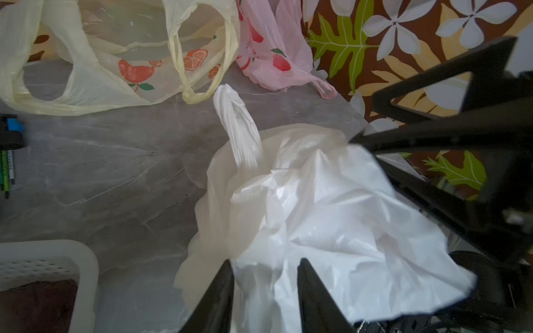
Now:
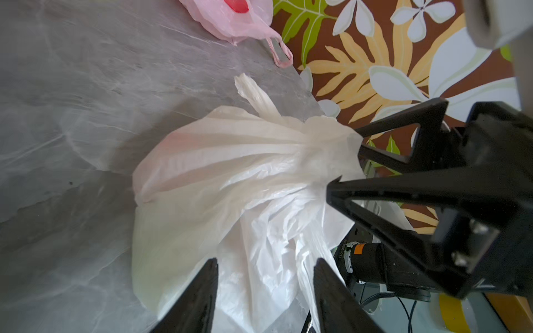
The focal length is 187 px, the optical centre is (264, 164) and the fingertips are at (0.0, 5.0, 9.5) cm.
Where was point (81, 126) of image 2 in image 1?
[191, 162]
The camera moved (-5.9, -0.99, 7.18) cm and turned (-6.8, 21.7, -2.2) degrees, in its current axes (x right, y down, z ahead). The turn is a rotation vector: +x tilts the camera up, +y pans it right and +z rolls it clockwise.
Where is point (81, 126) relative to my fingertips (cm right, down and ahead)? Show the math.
In image 1: (191, 162)
Lens distortion: small
Corrected for the turn = (191, 162) rotated by (6.8, -21.7, 2.2) degrees = (89, 130)
Parallax in x = 89 - 81 = 8 px, too small to triangulate
Depth ≈ 20.3 cm
Right of the camera ≈ -20.0 cm
Down from the camera ≈ -3.9 cm
From the fingertips = (right, down, depth) - fingertips = (-20.0, -3.9, 20.3) - (0.0, 5.0, 9.5) = (-20.0, -8.9, 10.8) cm
Between the fingers? no
